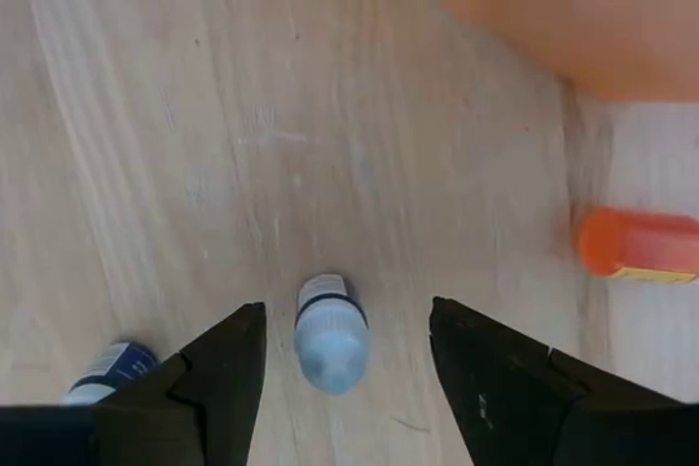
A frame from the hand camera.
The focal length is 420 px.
With respect to the TCP, which is closer, the orange-capped bottle located at (642, 246) or the pale blue bottle located at (330, 333)?
Answer: the pale blue bottle
How far laterally do the gripper fingers have to travel to be aligned with the dark-blue-topped bottle located at (111, 366), in inches?
Answer: 2.7 inches to the left
What depth would a depth sensor at the camera report for the dark-blue-topped bottle located at (111, 366), in inches?
Answer: 4.8 inches
